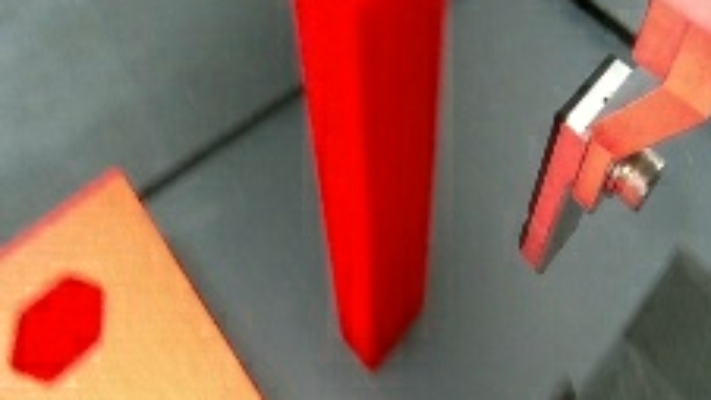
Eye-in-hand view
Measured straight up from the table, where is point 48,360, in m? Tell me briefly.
Point 48,360 is 0.049 meters above the table.
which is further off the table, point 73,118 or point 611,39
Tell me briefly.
The one that's higher is point 73,118.
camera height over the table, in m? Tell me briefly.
The camera is 0.216 meters above the table.
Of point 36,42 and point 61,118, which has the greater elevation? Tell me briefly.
The one that's higher is point 36,42.
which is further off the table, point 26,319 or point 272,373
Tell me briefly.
The one that's higher is point 26,319.
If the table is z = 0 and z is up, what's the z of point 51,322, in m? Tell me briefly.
Point 51,322 is 0.048 meters above the table.
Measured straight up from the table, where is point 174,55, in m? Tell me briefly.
Measured up from the table, point 174,55 is at 0.038 meters.
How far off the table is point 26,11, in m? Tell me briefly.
Relative to the table, the height of point 26,11 is 0.070 meters.
